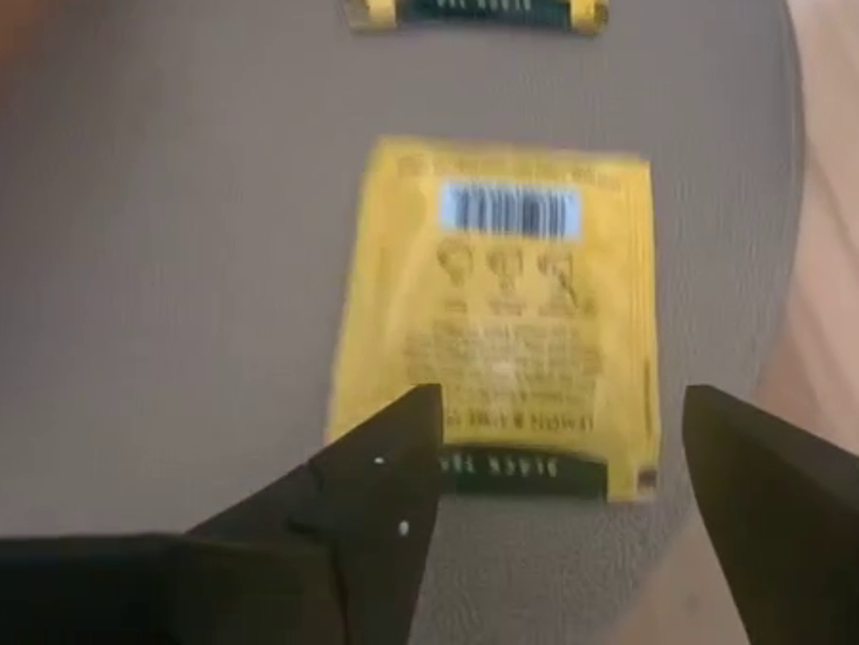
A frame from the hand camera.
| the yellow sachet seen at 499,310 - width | 2.6 inches. |
